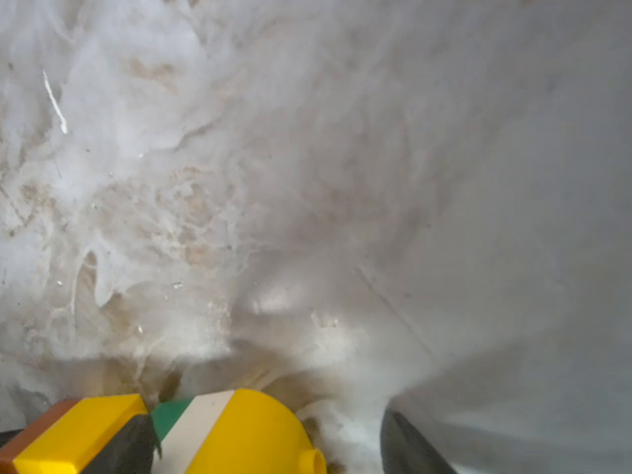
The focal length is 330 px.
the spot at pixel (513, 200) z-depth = 8 centimeters
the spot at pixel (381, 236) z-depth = 8 centimeters
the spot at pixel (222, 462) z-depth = 9 centimeters
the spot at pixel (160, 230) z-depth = 10 centimeters
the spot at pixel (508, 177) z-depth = 7 centimeters
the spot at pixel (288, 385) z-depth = 11 centimeters
